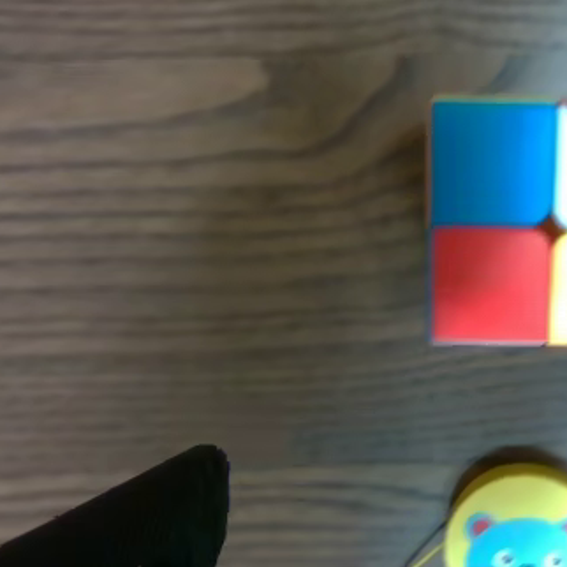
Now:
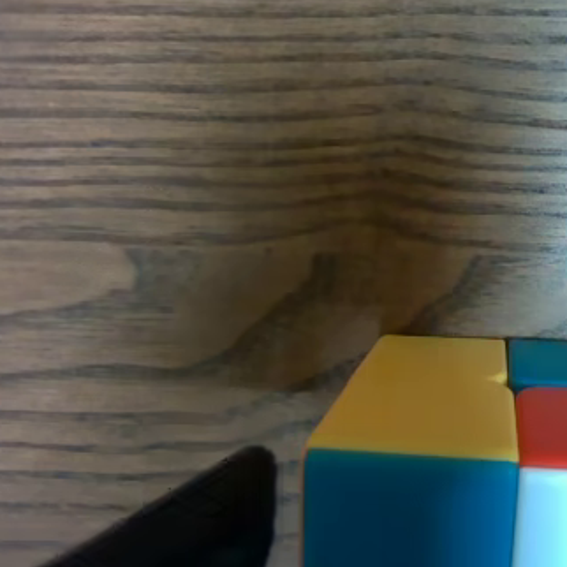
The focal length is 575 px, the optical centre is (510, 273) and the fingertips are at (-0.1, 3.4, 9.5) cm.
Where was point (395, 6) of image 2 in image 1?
out of view
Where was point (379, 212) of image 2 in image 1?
[442, 22]
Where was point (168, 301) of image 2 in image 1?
[293, 99]
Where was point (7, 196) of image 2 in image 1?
[178, 26]
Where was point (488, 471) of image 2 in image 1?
[540, 110]
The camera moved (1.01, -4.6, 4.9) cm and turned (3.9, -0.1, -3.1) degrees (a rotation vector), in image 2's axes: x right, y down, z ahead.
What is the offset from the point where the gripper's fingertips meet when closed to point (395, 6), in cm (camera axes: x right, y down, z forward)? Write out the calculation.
Same point in image 1: out of view, so can't triangulate
Depth ≈ 10.4 cm
Right of the camera = (x - centre x) · depth / focal length = (395 - 510) · 10.4 / 575 = -2.1 cm
Down from the camera = (y - centre y) · depth / focal length = (6 - 273) · 10.4 / 575 = -4.8 cm
From the fingertips = (right, down, depth) - fingertips = (-2.1, -4.8, 10.4) - (-0.1, 3.4, 9.5) = (-2.0, -8.2, 0.9) cm
Between the fingers? no
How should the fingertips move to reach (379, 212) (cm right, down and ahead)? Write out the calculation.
Same point in image 1: (442, 22)
Lens distortion: small
With the camera's turn undone = (442, 22) rotated by (-3.9, 0.1, 3.1) degrees = (457, 64)
Disparity in y = 64 - 212 = -148 px
Pixels from centre = 64 - 273 = -209 px
Depth = (focal length · move down - pixels from centre · move ahead) / disparity = (575 · (-4.6) - (-209) · 4.9) / (-148) = (-2645 - (-1024.1)) / (-148) = -1620.9 / (-148) = 11.0 cm
Right of the camera = (x - centre x) · depth / focal length = (379 - 510) · 11.0 / 575 = -2.5 cm
Down from the camera = (y - centre y) · depth / focal length = (212 - 273) · 11.0 / 575 = -1.2 cm
From the fingertips = (right, down, depth) - fingertips = (-2.5, -1.2, 11.0) - (-0.1, 3.4, 9.5) = (-2.4, -4.6, 1.5) cm
Between the fingers? no
